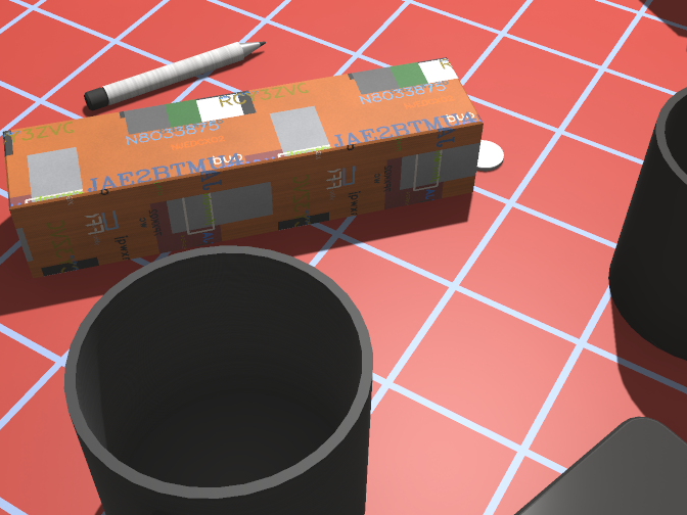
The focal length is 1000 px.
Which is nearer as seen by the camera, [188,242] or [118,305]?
[118,305]

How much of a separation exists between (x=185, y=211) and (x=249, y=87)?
0.107m

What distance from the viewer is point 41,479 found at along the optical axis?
338 mm

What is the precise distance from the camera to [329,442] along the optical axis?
0.843 feet

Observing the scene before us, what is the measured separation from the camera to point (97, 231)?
15.18 inches

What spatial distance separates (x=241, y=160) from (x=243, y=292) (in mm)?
84

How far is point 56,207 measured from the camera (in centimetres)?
37.1

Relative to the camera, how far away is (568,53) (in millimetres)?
495

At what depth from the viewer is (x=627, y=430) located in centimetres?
34.3

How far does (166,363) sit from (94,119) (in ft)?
0.396

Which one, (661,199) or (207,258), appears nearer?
(207,258)

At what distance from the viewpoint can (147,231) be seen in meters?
0.393

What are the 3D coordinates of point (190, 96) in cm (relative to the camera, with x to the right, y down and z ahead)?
(-7.2, -7.6, 47.0)

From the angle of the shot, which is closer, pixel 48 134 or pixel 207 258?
pixel 207 258

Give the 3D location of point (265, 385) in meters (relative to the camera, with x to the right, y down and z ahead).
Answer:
(-0.027, 0.045, 0.351)

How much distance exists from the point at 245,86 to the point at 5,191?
0.398ft

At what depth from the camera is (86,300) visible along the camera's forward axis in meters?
0.389
